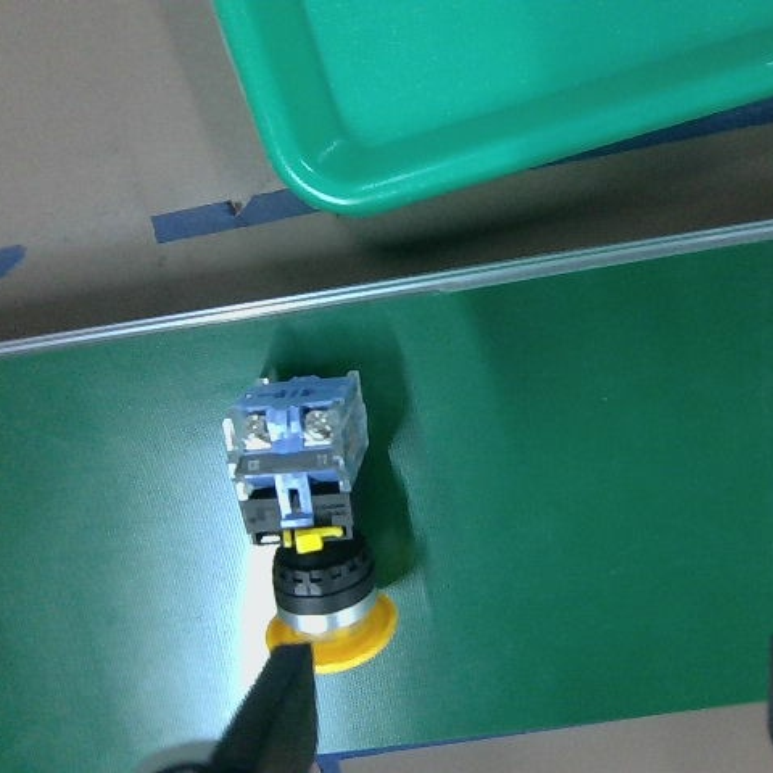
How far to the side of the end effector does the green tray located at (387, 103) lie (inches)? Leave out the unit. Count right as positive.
-1.7
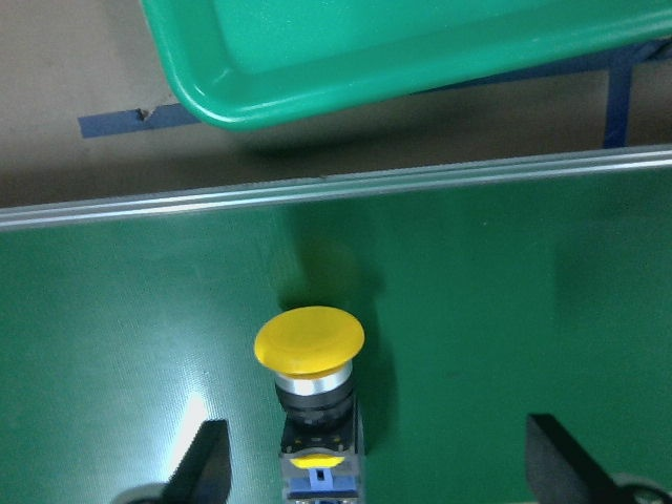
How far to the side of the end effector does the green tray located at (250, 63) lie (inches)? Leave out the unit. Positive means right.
-2.0
